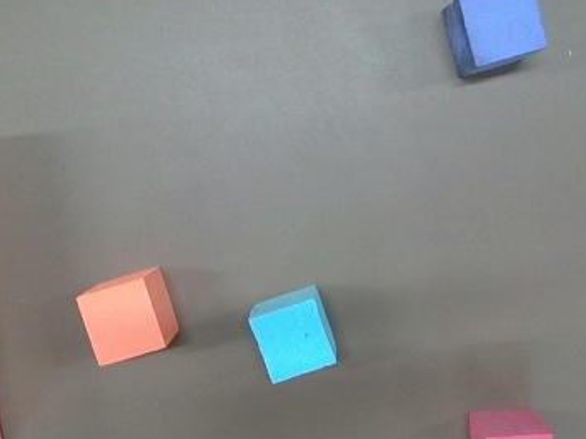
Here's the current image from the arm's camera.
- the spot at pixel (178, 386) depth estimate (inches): 24
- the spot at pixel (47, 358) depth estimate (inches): 24
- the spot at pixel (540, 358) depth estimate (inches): 23
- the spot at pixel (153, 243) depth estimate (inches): 23
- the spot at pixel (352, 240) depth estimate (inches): 23
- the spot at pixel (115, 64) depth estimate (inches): 23
